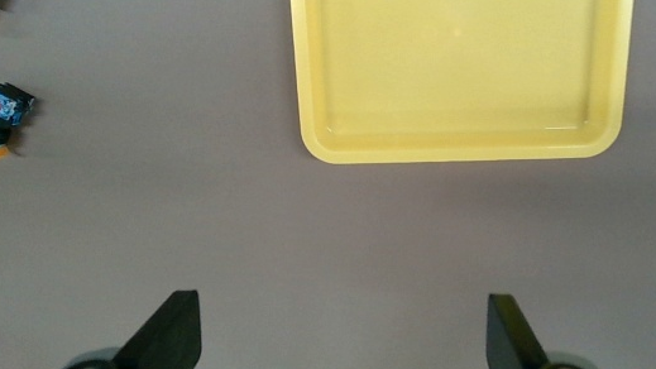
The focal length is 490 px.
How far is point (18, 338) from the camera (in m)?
0.619
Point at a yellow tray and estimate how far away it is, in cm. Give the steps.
Location: (460, 15)
Opposite edges: (293, 29), (629, 20)
Size in pixels = √((629 - 293)² + (29 - 20)²) = 336 px
Actual size ≈ 33.3 cm
Distance from the camera = focal length × actual size / size in pixels = 490 × 33.3 / 336 = 48.6 cm
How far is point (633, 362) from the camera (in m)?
0.605
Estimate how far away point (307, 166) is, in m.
0.550
